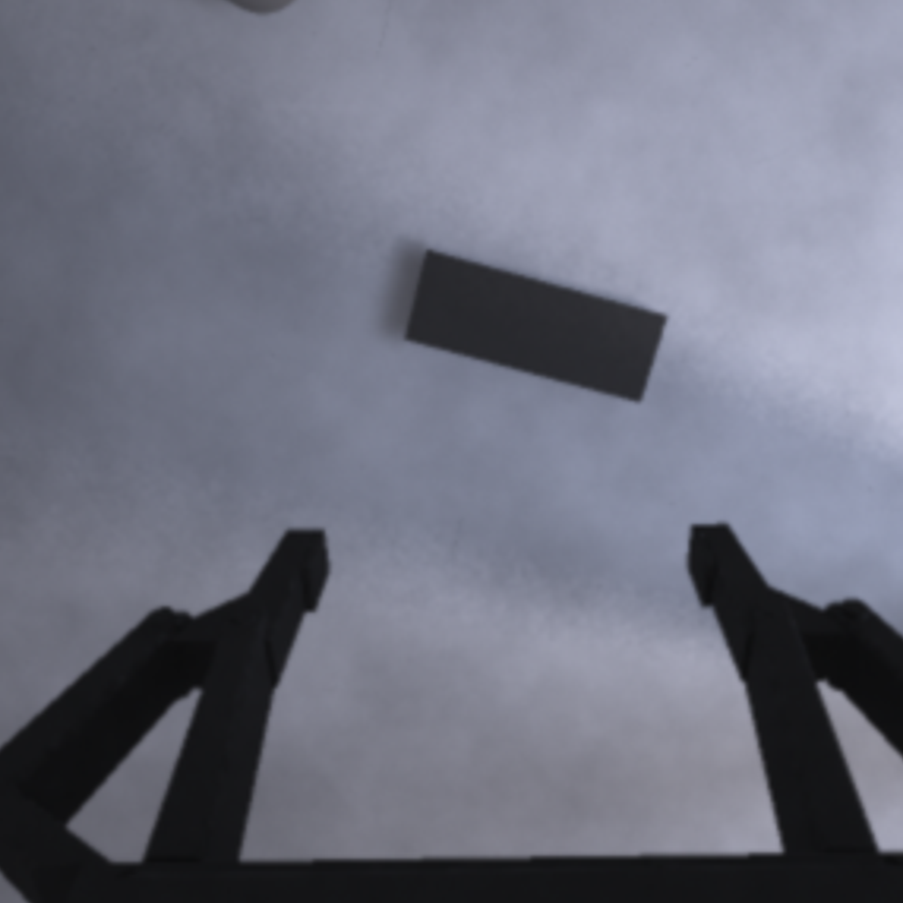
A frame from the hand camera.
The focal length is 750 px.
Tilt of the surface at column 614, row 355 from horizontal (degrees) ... 0°
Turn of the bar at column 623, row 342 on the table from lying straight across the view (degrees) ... 14°
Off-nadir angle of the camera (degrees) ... 15°
